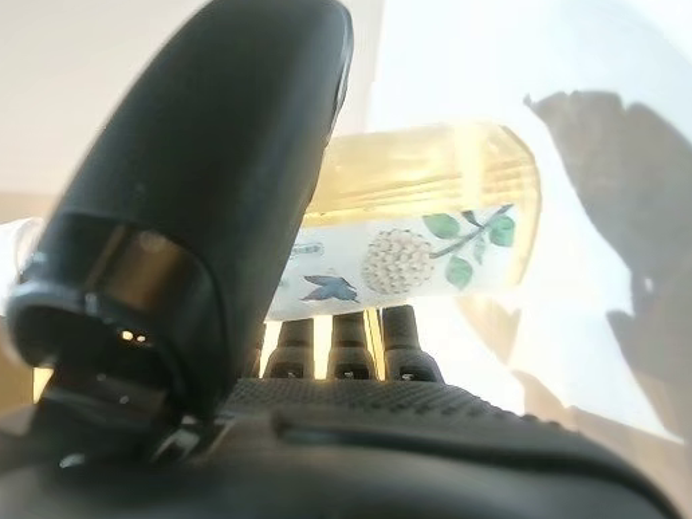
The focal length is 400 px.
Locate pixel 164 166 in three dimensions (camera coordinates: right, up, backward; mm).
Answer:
(-25, 13, -53)

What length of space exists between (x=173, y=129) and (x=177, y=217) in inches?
0.55

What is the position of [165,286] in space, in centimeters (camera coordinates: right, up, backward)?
(-2.3, -0.3, -4.9)

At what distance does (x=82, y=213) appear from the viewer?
0.049 meters

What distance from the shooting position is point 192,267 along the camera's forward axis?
0.168ft

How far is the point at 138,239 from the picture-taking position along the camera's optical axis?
0.159ft

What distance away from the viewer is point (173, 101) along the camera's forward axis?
0.058m

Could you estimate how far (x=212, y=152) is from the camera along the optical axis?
5.7 centimetres

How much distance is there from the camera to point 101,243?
1.87 inches

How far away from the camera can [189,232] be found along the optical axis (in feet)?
0.169

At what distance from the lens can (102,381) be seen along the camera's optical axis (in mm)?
53

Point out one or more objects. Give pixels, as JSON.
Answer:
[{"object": "bottle", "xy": [428, 242]}]
